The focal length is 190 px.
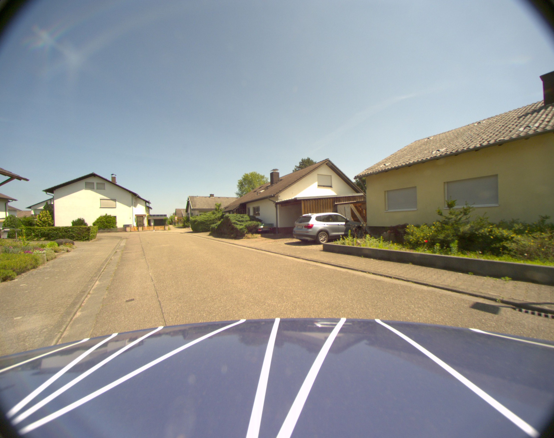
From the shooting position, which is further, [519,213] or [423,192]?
[423,192]

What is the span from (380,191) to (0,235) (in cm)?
2064

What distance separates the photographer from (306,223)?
10326 mm

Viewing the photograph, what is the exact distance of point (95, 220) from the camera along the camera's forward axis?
1221 inches

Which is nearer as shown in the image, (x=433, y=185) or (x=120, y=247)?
(x=433, y=185)

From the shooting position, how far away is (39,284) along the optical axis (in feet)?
17.6

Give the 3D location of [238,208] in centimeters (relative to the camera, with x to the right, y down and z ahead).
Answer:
(-534, -168, 2645)

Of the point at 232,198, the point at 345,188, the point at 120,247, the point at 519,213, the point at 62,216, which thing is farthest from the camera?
the point at 232,198

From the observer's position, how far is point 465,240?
6.40 meters

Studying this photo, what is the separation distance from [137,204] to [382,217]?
42872 millimetres

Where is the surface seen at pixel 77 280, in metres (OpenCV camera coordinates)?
(-5.92, 1.76, 5.75)

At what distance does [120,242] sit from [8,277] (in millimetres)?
12598

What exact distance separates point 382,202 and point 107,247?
17.9 m

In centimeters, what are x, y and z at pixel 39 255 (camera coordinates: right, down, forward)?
(-946, 133, 770)

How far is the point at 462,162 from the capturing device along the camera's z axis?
825cm

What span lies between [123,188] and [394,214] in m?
39.2

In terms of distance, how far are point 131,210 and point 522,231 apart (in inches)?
1679

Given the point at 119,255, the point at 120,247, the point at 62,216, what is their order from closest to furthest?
the point at 119,255 < the point at 120,247 < the point at 62,216

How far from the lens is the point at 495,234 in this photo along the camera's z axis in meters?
5.97

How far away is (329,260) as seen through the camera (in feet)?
24.1

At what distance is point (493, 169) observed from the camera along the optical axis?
294 inches

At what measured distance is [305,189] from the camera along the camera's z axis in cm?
1779

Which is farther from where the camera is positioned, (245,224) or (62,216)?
(62,216)
